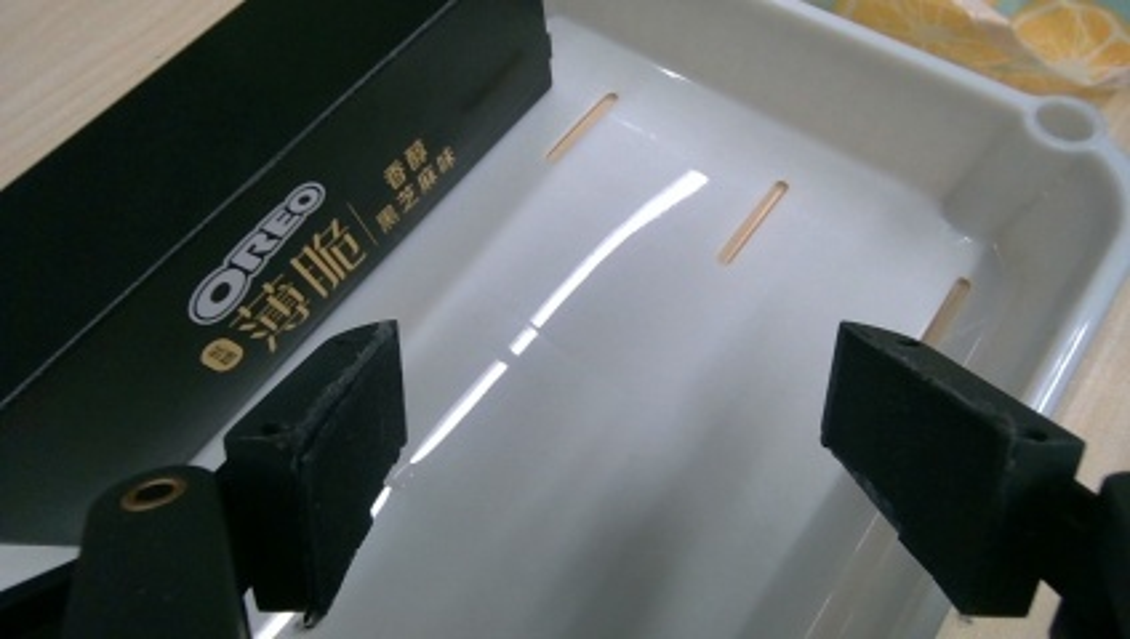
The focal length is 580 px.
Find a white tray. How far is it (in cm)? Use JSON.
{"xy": [622, 499], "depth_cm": 14.4}
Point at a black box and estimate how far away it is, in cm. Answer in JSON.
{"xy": [206, 219], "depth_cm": 12.3}
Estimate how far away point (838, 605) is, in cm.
13.0
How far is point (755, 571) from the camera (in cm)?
13.5
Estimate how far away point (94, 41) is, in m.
0.235
